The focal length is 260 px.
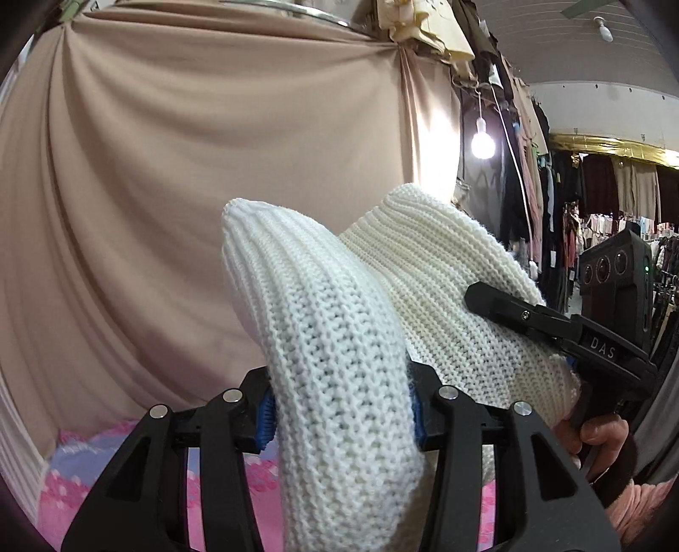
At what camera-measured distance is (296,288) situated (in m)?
0.10

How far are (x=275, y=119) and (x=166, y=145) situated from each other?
0.26m

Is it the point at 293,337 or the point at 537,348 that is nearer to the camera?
the point at 293,337

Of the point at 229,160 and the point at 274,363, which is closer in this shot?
the point at 274,363

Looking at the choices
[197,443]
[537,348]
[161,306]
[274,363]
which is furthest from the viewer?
[161,306]

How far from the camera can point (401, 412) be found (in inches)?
3.03

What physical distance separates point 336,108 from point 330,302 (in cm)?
66.9

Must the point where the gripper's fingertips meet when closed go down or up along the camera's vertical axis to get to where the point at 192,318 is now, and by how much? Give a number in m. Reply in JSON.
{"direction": "down", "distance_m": 0.050}

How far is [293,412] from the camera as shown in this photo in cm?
7.9

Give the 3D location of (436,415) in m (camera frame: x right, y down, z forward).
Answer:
(0.032, 0.044, 0.073)

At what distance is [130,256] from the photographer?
41.6 cm

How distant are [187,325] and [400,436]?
1.919 ft

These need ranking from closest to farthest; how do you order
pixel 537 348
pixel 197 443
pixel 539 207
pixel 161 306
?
pixel 197 443 < pixel 537 348 < pixel 161 306 < pixel 539 207

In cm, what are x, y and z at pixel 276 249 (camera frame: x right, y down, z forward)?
(-3.0, -1.5, 12.0)

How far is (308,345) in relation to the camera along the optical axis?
0.09 m

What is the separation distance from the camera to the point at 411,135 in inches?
25.19

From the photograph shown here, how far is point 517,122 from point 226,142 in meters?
1.12

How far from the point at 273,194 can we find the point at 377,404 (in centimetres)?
57.0

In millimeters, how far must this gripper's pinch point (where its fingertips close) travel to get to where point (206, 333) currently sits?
536

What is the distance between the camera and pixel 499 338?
0.13 m

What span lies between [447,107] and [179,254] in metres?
0.92

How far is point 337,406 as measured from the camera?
0.251ft

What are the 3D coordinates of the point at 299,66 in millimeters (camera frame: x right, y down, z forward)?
(-99, -549, 491)

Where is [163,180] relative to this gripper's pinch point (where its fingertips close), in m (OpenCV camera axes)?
(-0.356, -0.241, 0.282)

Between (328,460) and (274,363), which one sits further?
(274,363)

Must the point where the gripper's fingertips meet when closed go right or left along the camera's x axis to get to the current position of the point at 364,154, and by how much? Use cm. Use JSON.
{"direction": "right", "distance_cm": 7.0}

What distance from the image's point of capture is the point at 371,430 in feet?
0.23
